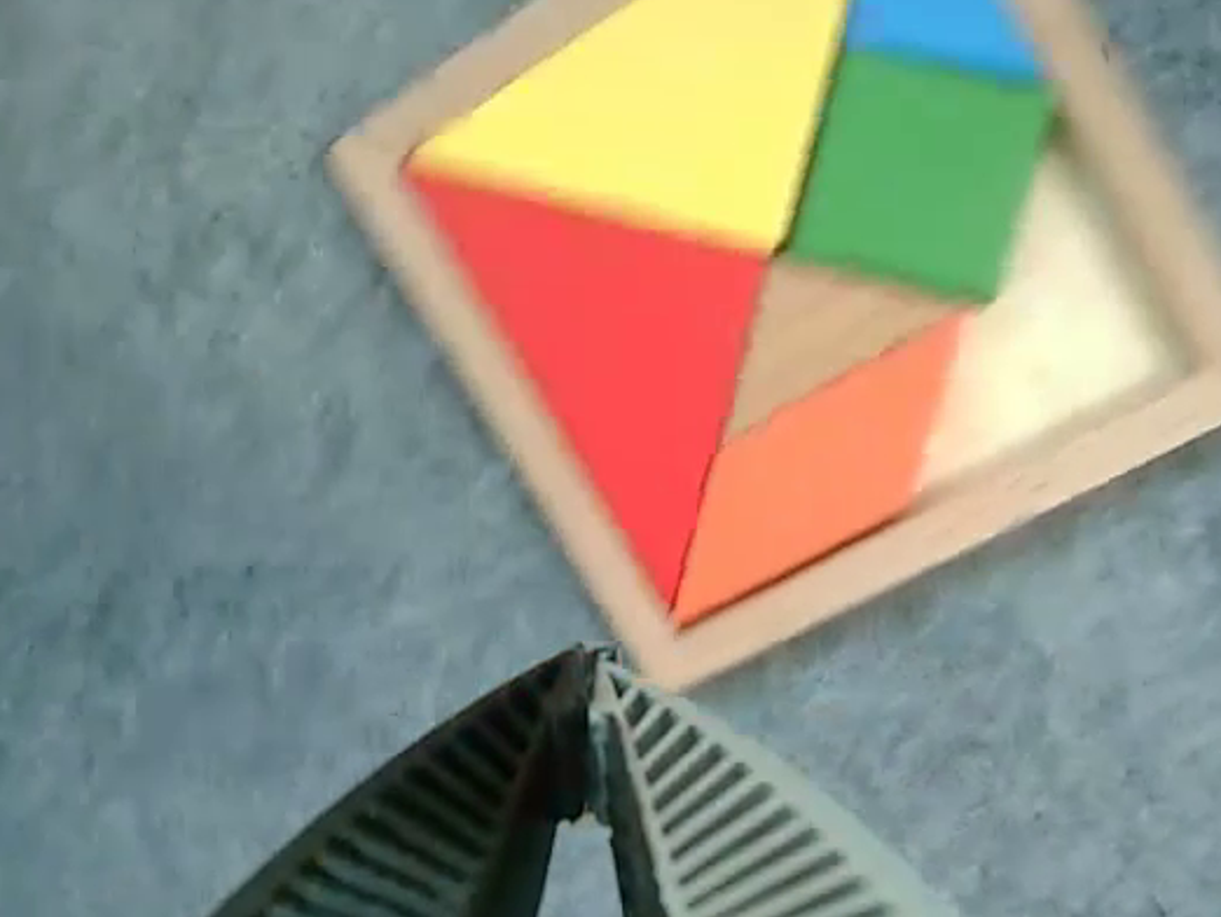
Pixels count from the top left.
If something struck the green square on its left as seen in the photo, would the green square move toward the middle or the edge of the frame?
the edge
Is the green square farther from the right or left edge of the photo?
left
